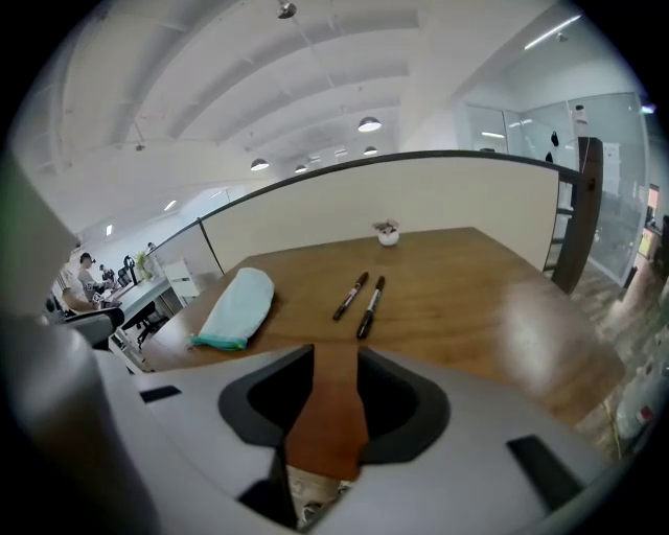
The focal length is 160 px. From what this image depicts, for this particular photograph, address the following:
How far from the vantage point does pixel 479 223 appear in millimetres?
465

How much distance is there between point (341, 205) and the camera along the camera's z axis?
1.799ft

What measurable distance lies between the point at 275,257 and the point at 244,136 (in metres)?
4.97

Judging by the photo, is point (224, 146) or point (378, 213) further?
point (224, 146)

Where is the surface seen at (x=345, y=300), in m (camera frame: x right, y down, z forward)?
(0.016, 0.058, 0.286)

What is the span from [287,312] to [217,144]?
212.50 inches

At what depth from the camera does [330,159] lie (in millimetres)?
4610

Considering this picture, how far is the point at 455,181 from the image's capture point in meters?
0.43

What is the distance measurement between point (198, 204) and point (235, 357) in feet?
17.68

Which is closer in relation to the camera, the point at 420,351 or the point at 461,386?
the point at 461,386

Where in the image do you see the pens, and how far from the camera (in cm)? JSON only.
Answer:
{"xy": [350, 295], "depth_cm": 29.7}

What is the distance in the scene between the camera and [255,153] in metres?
4.07

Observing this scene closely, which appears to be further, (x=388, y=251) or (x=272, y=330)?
(x=388, y=251)

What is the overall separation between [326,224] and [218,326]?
479 millimetres

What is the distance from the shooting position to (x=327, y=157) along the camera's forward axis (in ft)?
15.04

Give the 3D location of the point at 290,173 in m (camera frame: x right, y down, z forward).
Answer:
(-1.697, -3.443, 5.087)

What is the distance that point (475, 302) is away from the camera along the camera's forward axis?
205mm

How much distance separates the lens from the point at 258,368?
6.5 cm
